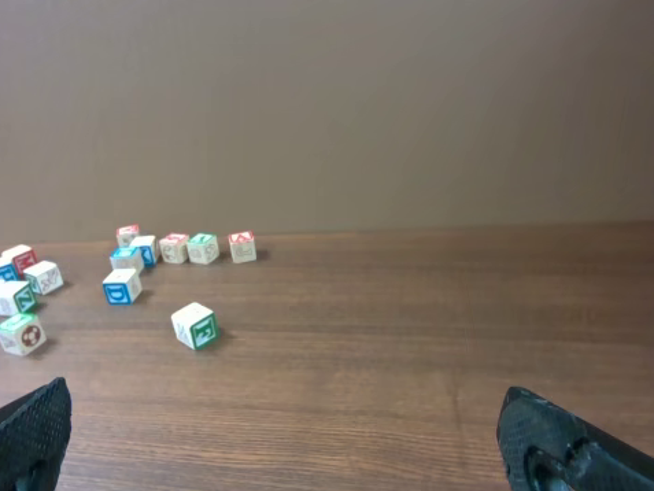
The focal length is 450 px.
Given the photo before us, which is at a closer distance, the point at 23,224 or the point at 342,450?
the point at 342,450

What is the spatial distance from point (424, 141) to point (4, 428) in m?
0.575

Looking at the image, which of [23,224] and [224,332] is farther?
[23,224]

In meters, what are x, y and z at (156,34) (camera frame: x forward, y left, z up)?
(0.540, 0.214, 0.266)

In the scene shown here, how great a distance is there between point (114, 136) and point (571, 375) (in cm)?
60.0

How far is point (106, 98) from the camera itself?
576 mm

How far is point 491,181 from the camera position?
0.610m

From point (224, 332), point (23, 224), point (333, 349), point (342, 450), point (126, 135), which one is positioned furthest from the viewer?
point (23, 224)

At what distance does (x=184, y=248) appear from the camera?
0.581 metres

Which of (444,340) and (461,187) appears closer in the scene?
(444,340)

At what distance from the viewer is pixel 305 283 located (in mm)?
521

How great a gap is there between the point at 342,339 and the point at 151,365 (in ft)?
0.588

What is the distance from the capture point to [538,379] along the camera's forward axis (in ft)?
1.205

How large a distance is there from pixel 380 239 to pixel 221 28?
0.338 m

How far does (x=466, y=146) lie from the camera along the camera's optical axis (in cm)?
59.1

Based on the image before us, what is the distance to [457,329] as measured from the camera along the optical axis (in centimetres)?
42.8

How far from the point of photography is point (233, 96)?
1.876ft

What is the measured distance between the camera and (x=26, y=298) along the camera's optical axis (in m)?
0.487

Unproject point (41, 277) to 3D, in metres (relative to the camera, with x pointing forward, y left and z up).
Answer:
(0.518, 0.353, -0.040)

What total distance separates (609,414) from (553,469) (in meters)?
0.309

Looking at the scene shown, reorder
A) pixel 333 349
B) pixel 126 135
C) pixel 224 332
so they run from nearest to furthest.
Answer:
1. pixel 333 349
2. pixel 224 332
3. pixel 126 135

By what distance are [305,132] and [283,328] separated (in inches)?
10.82

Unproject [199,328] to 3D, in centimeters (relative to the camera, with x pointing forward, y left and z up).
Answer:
(41.3, 12.1, -7.9)
